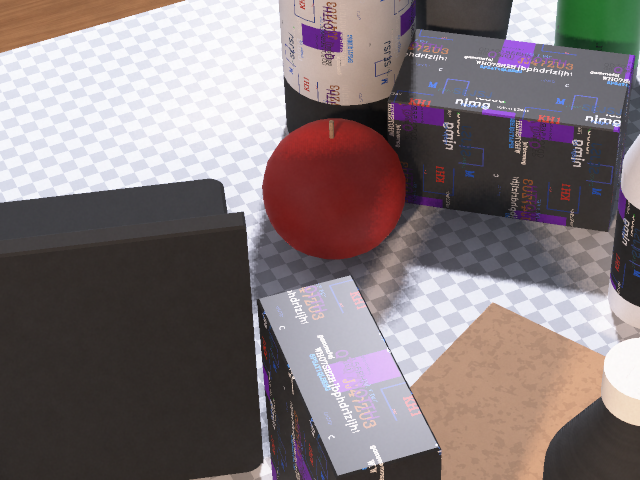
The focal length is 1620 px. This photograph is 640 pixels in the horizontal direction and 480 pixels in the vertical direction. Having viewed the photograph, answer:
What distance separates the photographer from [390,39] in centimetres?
88.0

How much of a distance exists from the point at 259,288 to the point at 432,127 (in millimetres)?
125

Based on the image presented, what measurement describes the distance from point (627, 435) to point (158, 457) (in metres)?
0.25

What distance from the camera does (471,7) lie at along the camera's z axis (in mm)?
911

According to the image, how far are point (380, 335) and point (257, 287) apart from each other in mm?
261

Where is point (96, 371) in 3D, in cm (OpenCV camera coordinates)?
(-9.2, 5.4, 66.5)

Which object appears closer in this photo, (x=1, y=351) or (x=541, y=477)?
(x=1, y=351)

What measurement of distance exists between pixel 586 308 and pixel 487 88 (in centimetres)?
12.8

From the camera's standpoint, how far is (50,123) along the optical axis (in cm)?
96.4

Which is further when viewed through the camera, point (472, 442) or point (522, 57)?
point (522, 57)

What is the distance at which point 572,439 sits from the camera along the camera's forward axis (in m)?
0.58

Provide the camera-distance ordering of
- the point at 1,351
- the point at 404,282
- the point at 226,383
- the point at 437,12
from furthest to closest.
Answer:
the point at 437,12 > the point at 404,282 > the point at 226,383 > the point at 1,351

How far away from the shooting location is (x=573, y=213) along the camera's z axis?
34.27 inches

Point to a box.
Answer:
(511, 127)

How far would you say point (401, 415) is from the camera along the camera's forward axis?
1.861ft

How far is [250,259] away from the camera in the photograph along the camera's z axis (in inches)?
34.19

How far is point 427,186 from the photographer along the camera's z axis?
2.904ft

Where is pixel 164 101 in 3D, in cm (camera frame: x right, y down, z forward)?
(-9.4, -8.4, 97.6)
